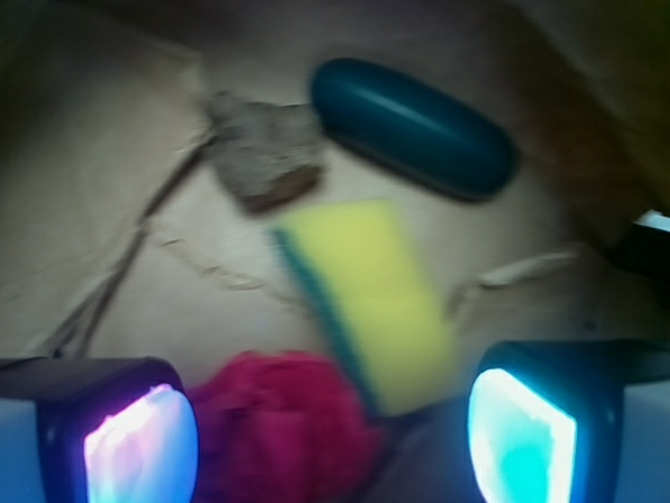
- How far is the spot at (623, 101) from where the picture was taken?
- 3.2 inches from the camera.
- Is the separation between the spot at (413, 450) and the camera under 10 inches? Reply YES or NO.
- YES
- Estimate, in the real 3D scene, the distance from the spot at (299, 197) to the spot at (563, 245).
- Close to 3.6 inches.
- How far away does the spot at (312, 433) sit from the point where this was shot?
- I'd say 3.3 inches.
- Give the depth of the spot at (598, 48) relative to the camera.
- Roughly 3.1 inches from the viewpoint.
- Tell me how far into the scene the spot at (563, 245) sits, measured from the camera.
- 5.1 inches or so.
